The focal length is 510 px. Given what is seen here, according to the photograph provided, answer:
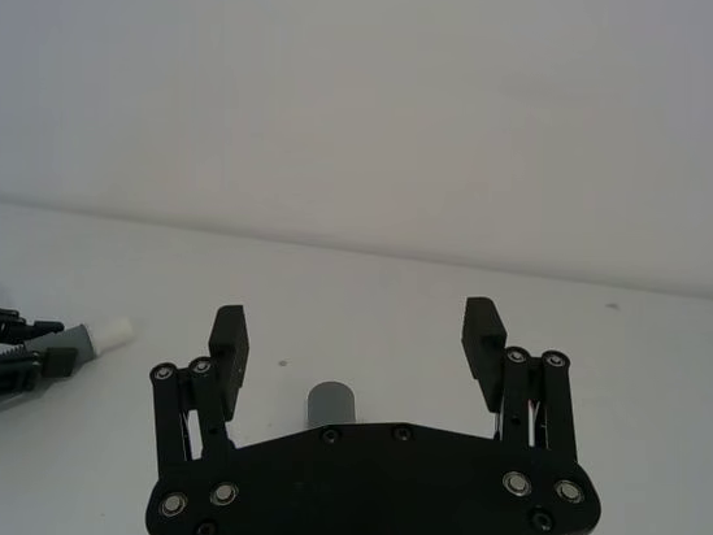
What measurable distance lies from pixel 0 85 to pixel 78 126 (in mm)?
78

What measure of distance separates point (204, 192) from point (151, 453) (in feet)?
0.87

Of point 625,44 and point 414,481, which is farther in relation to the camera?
point 625,44

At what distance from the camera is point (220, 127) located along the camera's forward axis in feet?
1.45

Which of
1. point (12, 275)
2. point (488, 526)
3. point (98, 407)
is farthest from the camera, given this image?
point (12, 275)

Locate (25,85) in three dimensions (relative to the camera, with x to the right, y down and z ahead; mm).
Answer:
(-305, -168, 449)

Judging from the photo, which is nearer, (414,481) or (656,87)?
(414,481)

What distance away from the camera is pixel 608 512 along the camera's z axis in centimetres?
28.3

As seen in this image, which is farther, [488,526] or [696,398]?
[696,398]

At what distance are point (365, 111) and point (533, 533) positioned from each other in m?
0.36

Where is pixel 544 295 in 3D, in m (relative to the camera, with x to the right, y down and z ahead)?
(0.161, 0.024, 0.443)

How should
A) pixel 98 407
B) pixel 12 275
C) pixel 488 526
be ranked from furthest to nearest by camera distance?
pixel 12 275
pixel 98 407
pixel 488 526

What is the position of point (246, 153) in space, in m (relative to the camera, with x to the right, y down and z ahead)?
(-0.099, -0.102, 0.453)

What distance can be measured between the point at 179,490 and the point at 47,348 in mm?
259

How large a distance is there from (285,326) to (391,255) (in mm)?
138

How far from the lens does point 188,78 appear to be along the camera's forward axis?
424mm

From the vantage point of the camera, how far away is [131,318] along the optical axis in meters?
0.39

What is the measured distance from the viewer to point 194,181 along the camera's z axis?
1.573 feet

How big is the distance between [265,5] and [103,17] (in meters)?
0.15

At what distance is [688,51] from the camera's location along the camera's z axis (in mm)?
346

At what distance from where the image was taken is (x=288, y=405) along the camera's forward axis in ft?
1.08

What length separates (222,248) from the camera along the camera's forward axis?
46.8cm

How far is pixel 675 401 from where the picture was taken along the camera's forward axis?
1.159 feet
